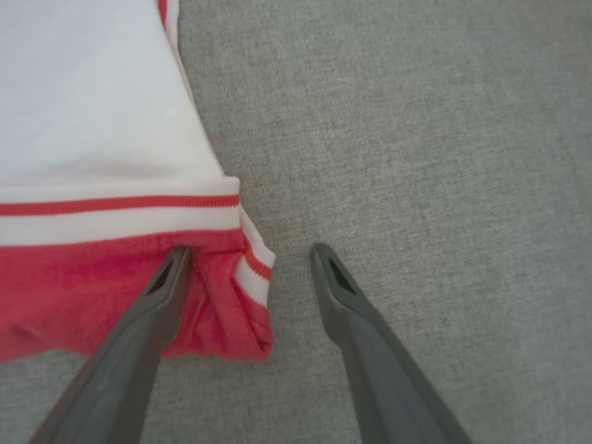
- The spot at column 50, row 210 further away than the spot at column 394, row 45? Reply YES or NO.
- NO
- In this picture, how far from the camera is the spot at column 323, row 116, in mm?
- 112 millimeters
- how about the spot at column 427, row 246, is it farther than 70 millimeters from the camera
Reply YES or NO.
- YES
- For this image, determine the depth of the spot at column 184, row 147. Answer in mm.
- 101 millimeters
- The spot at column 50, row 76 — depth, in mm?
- 100 millimeters
